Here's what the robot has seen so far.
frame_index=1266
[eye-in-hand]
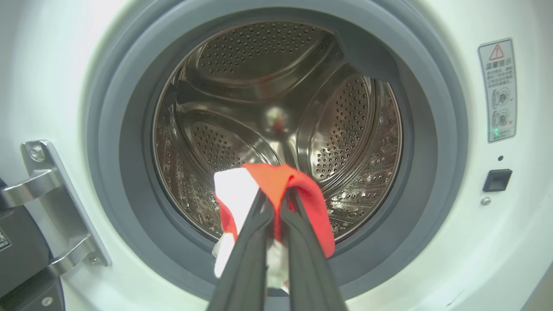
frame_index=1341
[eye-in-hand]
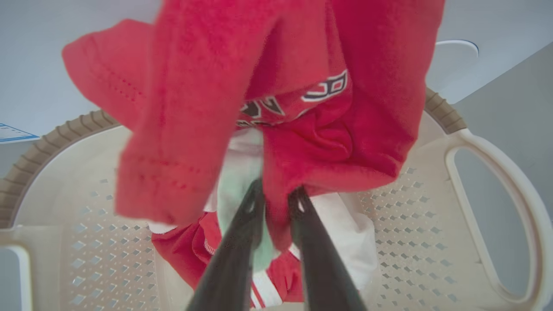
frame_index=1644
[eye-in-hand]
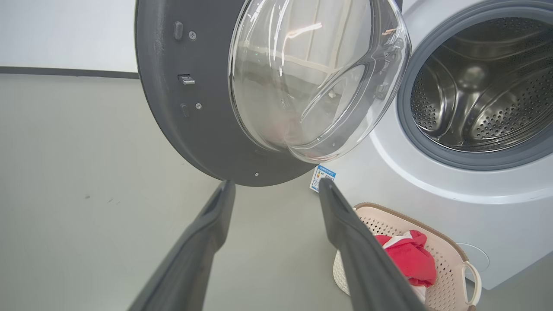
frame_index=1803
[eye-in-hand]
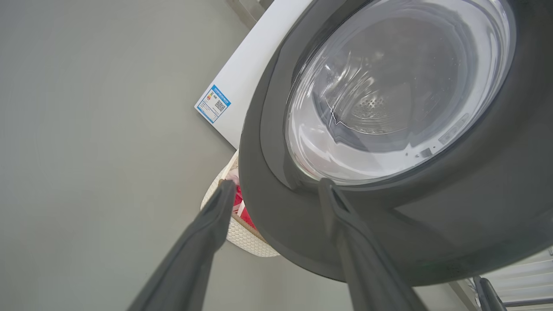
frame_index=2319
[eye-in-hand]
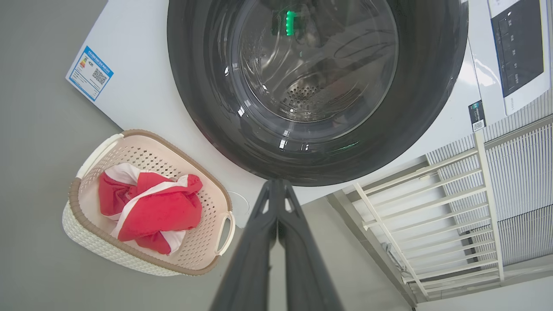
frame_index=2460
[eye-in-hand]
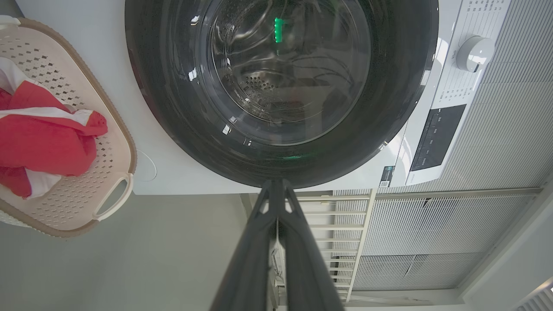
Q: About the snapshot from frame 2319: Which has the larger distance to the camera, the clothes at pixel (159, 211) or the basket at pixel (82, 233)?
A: the clothes
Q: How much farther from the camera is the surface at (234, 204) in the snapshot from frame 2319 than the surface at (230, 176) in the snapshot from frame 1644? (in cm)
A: 24.3 cm
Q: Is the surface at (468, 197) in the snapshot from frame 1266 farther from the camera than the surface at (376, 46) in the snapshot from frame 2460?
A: nope
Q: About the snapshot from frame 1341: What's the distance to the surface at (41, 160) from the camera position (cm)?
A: 13.6 cm
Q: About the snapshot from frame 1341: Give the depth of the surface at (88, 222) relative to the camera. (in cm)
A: 18.4 cm
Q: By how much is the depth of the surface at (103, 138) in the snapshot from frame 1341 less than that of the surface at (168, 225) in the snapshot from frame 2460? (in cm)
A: 62.9 cm
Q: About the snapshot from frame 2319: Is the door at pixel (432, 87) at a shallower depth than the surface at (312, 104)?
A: yep
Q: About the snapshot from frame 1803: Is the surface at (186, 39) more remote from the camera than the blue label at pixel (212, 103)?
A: yep
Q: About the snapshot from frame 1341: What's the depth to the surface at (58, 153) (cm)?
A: 13.9 cm
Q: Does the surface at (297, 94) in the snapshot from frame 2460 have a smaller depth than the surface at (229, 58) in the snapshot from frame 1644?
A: nope
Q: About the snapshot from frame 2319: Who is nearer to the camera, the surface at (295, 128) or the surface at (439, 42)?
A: the surface at (439, 42)
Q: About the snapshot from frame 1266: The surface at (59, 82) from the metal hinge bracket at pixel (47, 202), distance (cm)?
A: 11.0 cm
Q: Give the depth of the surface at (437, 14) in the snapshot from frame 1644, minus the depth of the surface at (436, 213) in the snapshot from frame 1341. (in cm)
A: 27.2 cm
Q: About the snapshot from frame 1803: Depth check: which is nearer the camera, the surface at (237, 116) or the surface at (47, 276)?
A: the surface at (47, 276)
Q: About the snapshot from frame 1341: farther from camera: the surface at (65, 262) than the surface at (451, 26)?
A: yep
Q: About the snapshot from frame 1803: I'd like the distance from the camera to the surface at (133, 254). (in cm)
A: 41.1 cm
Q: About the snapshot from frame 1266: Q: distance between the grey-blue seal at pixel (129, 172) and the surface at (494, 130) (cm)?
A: 30.6 cm
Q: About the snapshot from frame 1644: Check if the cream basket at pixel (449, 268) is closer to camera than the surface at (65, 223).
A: yep
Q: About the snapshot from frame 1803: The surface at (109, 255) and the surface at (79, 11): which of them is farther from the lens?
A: the surface at (79, 11)
